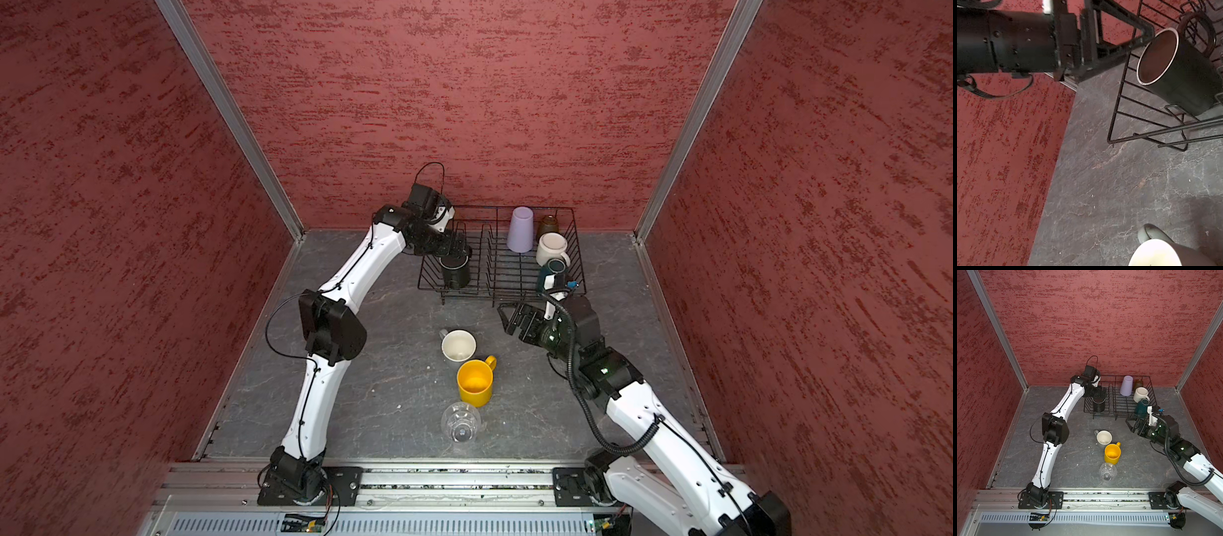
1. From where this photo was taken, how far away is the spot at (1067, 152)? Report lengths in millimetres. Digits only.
781
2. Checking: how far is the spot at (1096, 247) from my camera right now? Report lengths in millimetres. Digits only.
508
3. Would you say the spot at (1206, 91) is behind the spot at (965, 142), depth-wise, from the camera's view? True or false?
False.
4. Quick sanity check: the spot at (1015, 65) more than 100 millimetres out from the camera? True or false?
True.
